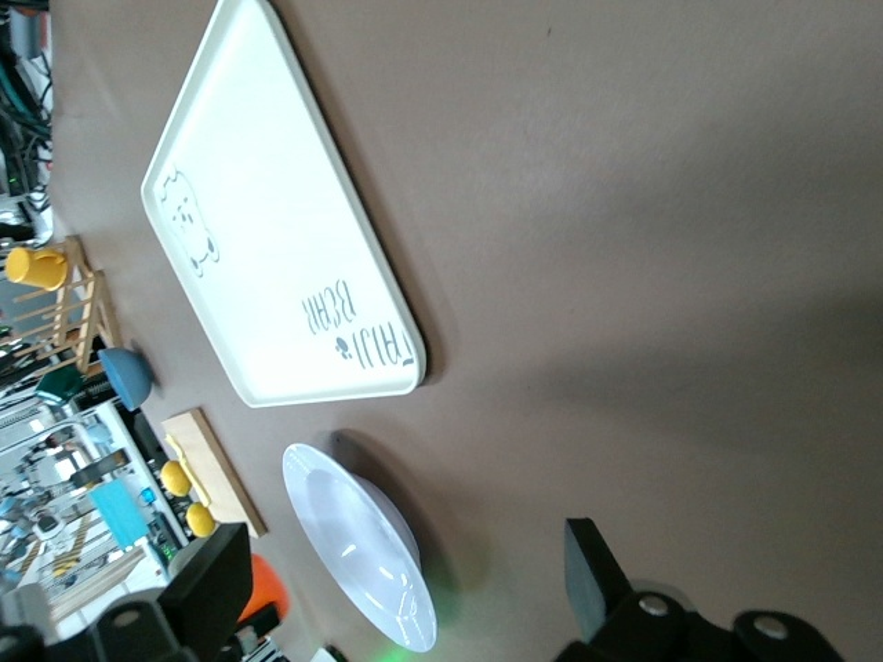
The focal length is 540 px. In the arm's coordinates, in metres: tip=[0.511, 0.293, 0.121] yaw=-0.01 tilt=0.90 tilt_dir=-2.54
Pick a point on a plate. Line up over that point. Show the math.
Plate: pixel (352, 545)
Where the gripper would land: (617, 360)
Error right in the image ≈ -0.231 m
Error up in the image ≈ -0.353 m
Image right, in the arm's axes = (cos(yaw), sin(yaw)) = (cos(-0.01), sin(-0.01)) = (1.000, -0.010)
Image up, in the arm's axes = (-sin(yaw), cos(yaw)) = (0.010, 1.000)
Move = error right × image right + error up × image up = -0.231 × (1.000, -0.010) + (-0.353) × (0.010, 1.000) = (-0.235, -0.351) m
Target = tip + move = (0.511, 0.293) + (-0.235, -0.351) = (0.276, -0.058) m
Length of the move = √((-0.235)² + (-0.351)²) = 0.422 m
Lined up already (within 0.02 m)? 0.422 ≥ 0.02, so no
